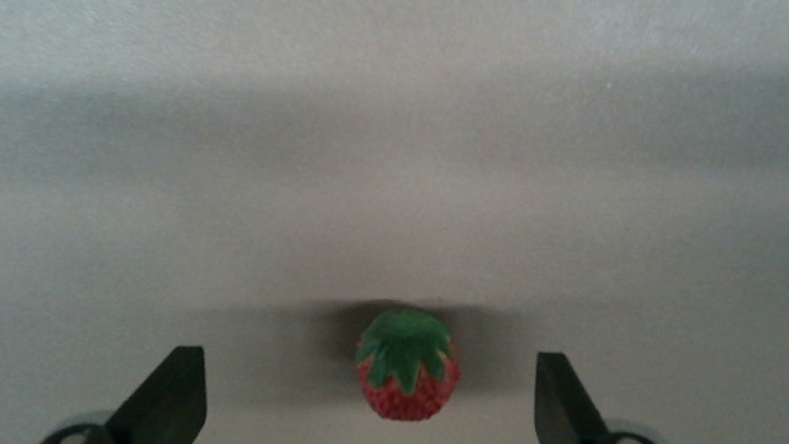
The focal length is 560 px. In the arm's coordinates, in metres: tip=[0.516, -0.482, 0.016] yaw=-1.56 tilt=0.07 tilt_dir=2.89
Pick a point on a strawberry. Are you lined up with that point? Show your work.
Strawberry: at (406, 351)
Going straight down, the gripper lands at: (371, 382)
Offset right in the picture ≈ 0.011 m
Offset up in the picture ≈ 0.012 m
Picture right, in the arm's axes = (cos(yaw), sin(yaw)) = (cos(-1.56), sin(-1.56)) = (0.011, -1.000)
Picture up, in the arm's axes = (-sin(yaw), cos(yaw)) = (1.000, 0.011)
Move = offset right × picture right + offset up × picture up = 0.011 × (0.011, -1.000) + 0.012 × (1.000, 0.011) = (0.012, -0.011) m
New position = tip + move = (0.516, -0.482) + (0.012, -0.011) = (0.528, -0.493) m
Distance to move = √(0.012² + (-0.011)²) = 0.016 m
Lined up (within 0.02 m)? 0.016 < 0.02, so yes
